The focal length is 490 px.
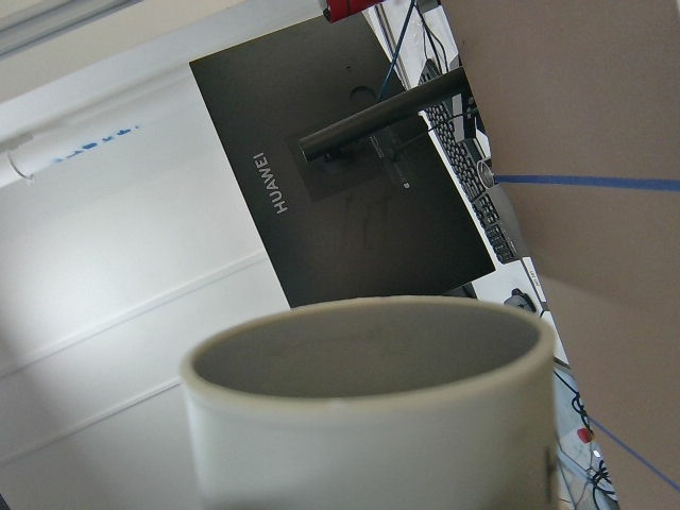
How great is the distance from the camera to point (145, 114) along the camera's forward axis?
2.085m

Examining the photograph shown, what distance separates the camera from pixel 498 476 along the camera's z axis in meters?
0.087

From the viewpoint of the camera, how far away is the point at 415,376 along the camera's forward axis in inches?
5.94

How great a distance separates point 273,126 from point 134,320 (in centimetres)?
199.7

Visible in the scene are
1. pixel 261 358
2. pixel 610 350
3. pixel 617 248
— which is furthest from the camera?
pixel 610 350

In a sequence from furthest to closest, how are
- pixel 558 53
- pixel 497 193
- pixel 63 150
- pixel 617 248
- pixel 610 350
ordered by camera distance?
1. pixel 63 150
2. pixel 497 193
3. pixel 610 350
4. pixel 617 248
5. pixel 558 53

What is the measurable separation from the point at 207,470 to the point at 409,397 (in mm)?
44

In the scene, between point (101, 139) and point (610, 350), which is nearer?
point (610, 350)

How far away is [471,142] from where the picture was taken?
978 millimetres

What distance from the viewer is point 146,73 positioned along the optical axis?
1.946m

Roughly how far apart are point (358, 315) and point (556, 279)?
1.878 feet

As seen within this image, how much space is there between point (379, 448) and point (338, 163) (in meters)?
0.729

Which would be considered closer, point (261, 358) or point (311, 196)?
point (261, 358)

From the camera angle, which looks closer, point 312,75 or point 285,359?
point 285,359

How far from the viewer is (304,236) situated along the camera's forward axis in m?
0.759

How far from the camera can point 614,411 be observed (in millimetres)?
656

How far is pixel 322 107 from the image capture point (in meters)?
0.809

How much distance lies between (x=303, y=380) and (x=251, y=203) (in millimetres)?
646

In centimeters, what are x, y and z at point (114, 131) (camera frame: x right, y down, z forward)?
(-95.6, -51.5, 206.8)

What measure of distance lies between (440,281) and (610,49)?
42.4 centimetres

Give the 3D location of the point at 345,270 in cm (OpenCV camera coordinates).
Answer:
(0.7, 2.6, 74.8)

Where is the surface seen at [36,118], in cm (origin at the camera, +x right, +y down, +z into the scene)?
(-116.4, -51.6, 187.2)

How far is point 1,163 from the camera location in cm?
195.0
